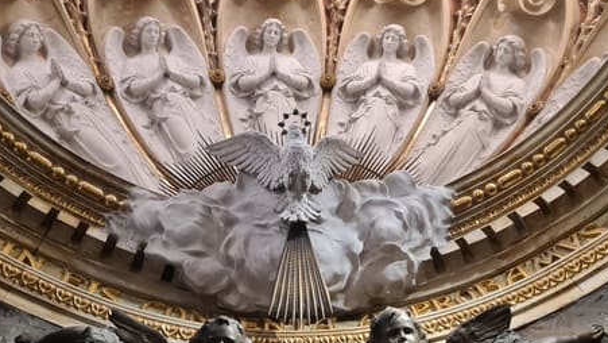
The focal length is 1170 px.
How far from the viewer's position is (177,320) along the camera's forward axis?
6.88m

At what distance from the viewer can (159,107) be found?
27.7 feet

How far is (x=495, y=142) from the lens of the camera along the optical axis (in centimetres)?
824

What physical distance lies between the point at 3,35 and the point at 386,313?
3.97 metres

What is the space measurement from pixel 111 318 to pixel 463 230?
2369 millimetres

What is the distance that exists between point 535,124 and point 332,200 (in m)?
1.62

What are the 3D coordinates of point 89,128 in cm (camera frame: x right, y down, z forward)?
(-148, -29, 807)

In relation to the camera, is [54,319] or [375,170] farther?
[375,170]

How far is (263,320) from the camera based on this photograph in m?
6.90

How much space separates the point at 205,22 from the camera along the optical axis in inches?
361

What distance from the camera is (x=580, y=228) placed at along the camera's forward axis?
23.1 feet

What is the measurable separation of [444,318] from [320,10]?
332cm

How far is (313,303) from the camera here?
22.4 feet

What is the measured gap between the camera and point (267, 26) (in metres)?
9.09

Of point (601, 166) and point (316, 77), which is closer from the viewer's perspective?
point (601, 166)

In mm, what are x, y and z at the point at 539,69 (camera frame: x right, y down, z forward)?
(1745, -752, 8611)

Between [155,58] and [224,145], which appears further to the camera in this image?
[155,58]

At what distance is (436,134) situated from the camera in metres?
8.40

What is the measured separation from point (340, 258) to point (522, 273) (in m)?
1.12

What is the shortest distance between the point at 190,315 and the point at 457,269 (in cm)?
167

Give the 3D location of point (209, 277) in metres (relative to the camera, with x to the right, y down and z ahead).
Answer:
(-0.56, 0.63, 6.96)
